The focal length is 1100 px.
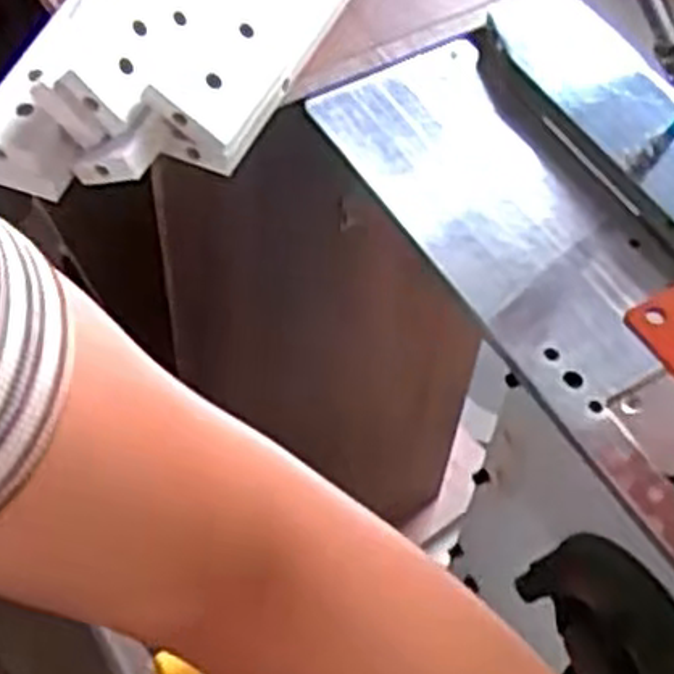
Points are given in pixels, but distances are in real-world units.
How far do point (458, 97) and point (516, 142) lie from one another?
0.167 feet

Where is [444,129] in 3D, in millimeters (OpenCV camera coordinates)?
(71, -138, 730)

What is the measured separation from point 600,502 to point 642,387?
0.118 metres

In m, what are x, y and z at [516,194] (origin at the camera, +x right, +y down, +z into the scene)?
(0.116, -0.092, 0.709)

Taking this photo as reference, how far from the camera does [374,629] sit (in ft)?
1.198

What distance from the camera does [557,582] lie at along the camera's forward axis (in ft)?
2.229

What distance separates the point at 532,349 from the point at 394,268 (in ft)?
1.042

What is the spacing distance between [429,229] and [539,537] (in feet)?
0.728

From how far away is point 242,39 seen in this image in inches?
27.39

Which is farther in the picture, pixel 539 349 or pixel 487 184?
pixel 487 184

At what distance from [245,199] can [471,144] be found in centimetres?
22.4

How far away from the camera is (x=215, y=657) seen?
1.261ft

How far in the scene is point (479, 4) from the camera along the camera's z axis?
79.5 cm

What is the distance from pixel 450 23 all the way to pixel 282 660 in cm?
53.1

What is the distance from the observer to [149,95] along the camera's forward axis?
2.191ft

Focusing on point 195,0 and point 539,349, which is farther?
point 195,0

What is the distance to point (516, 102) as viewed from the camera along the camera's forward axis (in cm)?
74.8

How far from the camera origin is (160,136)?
680mm

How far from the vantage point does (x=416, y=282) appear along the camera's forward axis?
0.943 metres

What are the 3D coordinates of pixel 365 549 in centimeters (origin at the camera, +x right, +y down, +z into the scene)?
(0.9, 6.9, 35.9)
